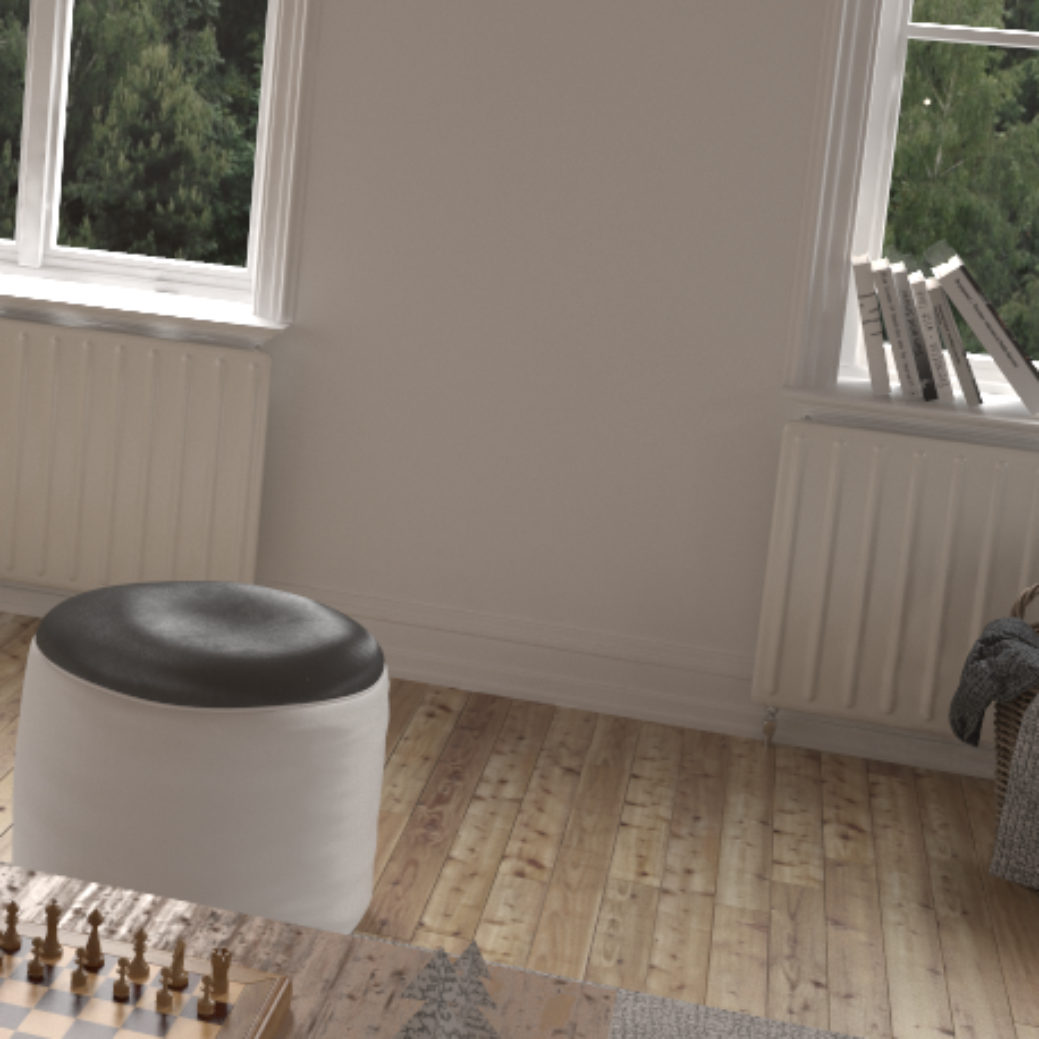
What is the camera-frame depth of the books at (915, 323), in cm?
366.4
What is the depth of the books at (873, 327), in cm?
369.1
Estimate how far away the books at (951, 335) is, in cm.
364.6
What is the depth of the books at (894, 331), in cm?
366.9
